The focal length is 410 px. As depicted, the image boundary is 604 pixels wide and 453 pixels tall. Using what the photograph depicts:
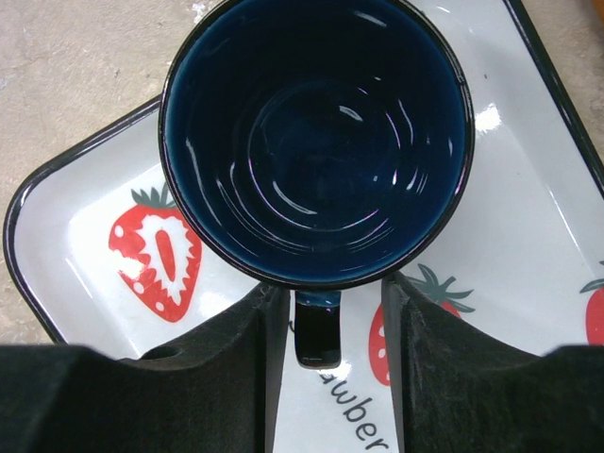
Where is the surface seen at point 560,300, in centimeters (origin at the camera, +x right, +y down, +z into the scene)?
(13.1, 3.8, 19.6)

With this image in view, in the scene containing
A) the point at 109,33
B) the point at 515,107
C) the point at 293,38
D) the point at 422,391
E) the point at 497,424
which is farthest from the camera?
the point at 109,33

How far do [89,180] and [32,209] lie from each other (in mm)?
28

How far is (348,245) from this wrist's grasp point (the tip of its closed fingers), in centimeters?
1.2

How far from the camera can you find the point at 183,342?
0.277ft

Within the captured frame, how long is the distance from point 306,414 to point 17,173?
0.623ft

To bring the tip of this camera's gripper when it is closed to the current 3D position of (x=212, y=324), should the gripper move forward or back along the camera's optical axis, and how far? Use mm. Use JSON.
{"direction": "back", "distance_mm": 53}

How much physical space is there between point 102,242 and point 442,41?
0.179 metres

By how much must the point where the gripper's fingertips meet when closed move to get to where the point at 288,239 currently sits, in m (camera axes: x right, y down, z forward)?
(-0.017, -0.013, 0.002)

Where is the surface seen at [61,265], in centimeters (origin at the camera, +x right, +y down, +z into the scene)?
(-11.7, 1.9, 21.1)

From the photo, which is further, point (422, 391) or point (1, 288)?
point (1, 288)

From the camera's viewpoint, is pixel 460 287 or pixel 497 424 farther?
pixel 460 287

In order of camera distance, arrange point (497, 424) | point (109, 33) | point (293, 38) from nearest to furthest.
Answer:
1. point (497, 424)
2. point (293, 38)
3. point (109, 33)

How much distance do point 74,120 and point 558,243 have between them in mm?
247

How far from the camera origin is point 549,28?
18.8cm

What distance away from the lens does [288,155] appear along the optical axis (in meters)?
0.160

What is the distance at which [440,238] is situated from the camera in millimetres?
198

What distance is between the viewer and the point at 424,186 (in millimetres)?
136

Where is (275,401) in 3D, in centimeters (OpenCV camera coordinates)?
(-0.7, 4.8, 11.3)

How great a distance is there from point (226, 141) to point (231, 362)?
8.8 centimetres

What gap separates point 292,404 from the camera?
0.213 meters

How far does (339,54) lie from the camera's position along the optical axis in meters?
0.141

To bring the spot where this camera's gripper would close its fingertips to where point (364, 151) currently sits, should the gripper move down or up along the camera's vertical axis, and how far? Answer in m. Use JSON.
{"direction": "up", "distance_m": 0.047}

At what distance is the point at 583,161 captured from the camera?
178mm

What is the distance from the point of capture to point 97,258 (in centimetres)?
21.2

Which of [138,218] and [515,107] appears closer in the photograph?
[515,107]
